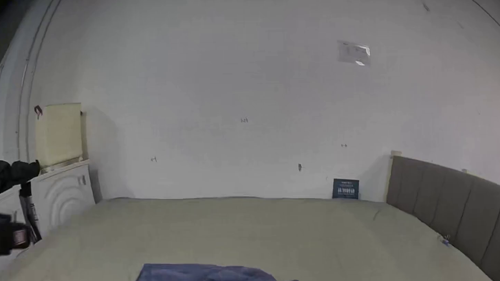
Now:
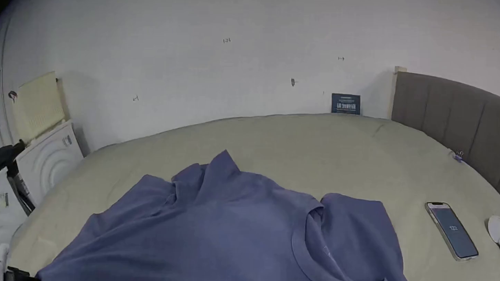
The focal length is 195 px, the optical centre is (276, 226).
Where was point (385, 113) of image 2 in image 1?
[381, 197]
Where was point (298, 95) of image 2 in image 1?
[304, 179]
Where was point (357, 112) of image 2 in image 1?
[356, 197]
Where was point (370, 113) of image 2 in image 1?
[367, 197]
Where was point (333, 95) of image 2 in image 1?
[335, 180]
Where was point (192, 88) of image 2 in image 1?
[208, 162]
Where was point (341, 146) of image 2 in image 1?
[344, 241]
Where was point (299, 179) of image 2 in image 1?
[310, 278]
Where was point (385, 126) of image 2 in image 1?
[381, 213]
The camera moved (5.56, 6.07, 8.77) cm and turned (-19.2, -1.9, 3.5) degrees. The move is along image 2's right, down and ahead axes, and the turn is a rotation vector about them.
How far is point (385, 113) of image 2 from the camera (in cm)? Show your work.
Same point in image 1: (381, 197)
Lens distortion: too large to triangulate
Depth ~ 97.1 cm
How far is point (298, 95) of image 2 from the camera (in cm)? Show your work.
Same point in image 1: (304, 179)
Lens distortion: too large to triangulate
Depth ~ 93.8 cm
